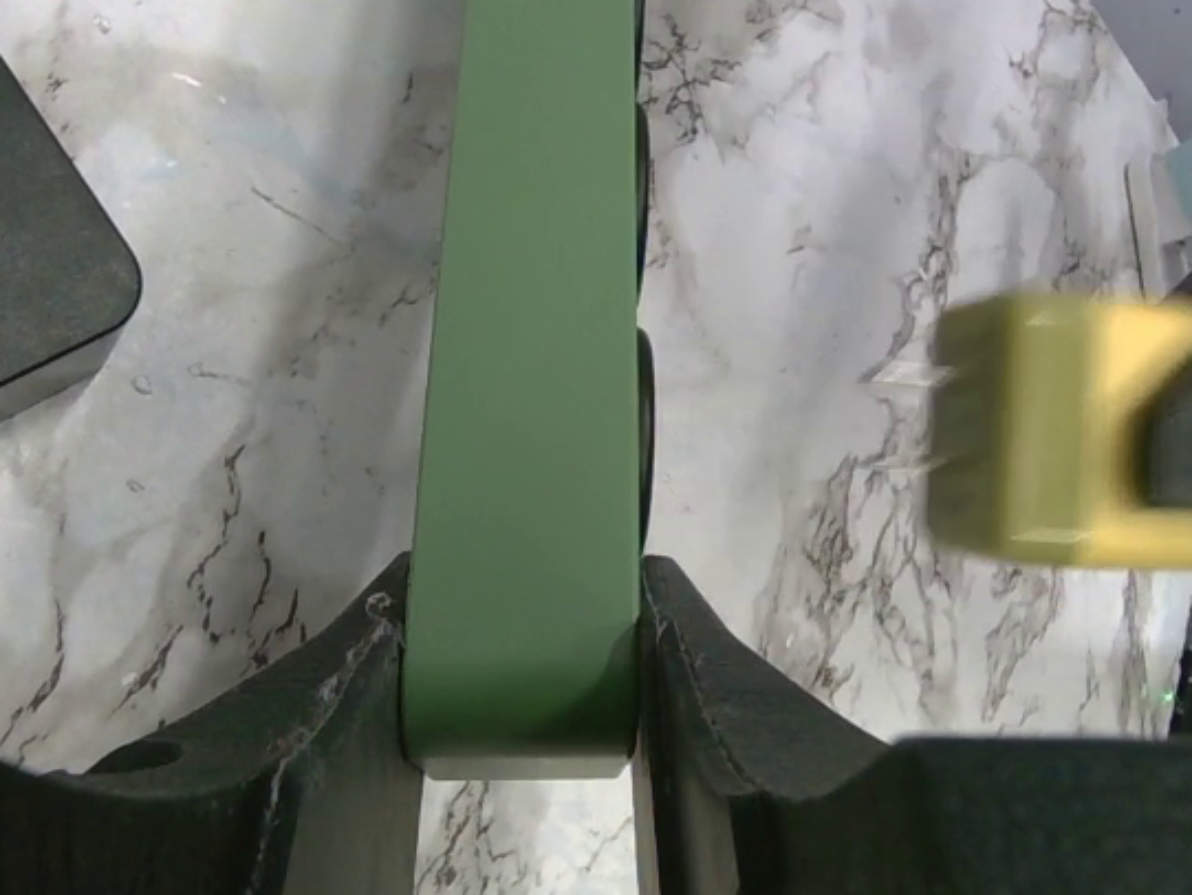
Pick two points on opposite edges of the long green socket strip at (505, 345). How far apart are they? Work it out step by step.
Physical size ≈ 2.7 cm
Edge pixels: (432, 344), (634, 349)
Size in pixels = √((634 - 432)² + (349 - 344)²) = 202 px
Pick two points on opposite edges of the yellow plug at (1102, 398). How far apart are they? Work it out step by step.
Physical size ≈ 3.8 cm
Edge pixels: (1097, 564), (1105, 300)
Size in pixels = √((1105 - 1097)² + (564 - 300)²) = 264 px
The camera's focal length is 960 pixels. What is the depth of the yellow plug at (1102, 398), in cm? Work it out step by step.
Depth = focal length × physical size / size in pixels = 960 × 3.8 / 264 = 13.8 cm
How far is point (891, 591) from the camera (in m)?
0.290
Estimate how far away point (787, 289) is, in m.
0.282
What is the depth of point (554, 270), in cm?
13.1
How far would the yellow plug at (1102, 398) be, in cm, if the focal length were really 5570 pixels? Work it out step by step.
Depth = focal length × physical size / size in pixels = 5570 × 3.8 / 264 = 80.2 cm
